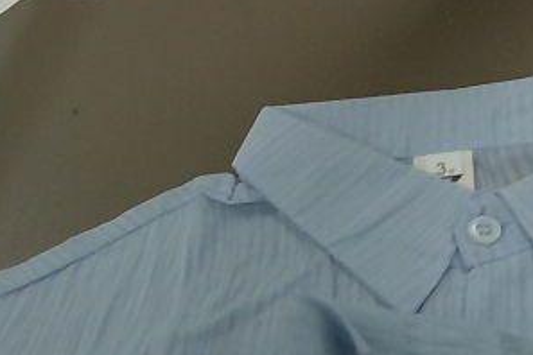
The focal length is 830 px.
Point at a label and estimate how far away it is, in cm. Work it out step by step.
Pixel: (453, 167)
Edge pixels: (419, 170), (472, 170)
Apparent span = 472 − 419 = 53 px
Actual span ≈ 2.2 cm
Distance = focal length × actual span / apparent span = 830 × 2.2 / 53 = 34.5 cm
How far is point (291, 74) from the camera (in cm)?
44.0
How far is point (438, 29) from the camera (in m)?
0.423
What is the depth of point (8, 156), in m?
0.479
